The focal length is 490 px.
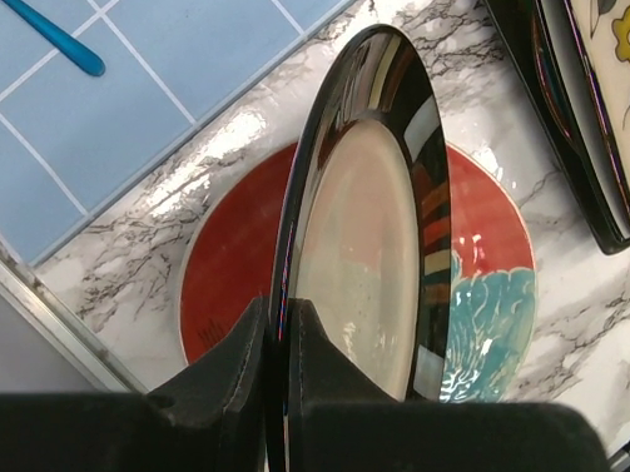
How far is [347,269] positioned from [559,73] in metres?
0.177

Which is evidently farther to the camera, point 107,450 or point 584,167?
point 584,167

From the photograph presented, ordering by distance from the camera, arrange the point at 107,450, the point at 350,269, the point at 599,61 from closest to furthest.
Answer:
the point at 107,450, the point at 350,269, the point at 599,61

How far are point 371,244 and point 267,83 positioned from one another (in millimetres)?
132

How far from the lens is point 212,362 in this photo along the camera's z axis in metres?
0.093

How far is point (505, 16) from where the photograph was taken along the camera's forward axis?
0.952ft

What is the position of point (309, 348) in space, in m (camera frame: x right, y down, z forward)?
(-0.001, 0.023, 0.100)

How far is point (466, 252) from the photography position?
0.297 metres

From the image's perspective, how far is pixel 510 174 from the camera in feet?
1.084

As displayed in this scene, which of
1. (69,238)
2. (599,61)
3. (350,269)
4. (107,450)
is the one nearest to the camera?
(107,450)

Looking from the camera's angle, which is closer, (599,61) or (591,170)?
(599,61)

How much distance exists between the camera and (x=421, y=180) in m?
0.266

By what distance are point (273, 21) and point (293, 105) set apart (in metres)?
0.049

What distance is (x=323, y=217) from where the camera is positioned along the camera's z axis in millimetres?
186

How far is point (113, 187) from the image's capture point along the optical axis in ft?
0.943

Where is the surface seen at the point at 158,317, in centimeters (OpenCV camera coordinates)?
(-9.9, 5.1, 30.6)

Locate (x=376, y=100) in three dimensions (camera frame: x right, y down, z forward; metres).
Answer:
(0.025, -0.056, 0.205)

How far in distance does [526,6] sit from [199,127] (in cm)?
20.5

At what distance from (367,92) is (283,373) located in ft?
0.449

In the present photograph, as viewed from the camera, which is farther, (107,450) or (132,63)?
(132,63)

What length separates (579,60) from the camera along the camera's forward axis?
0.874ft

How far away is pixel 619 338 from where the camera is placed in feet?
1.189

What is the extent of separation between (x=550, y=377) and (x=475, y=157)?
172mm
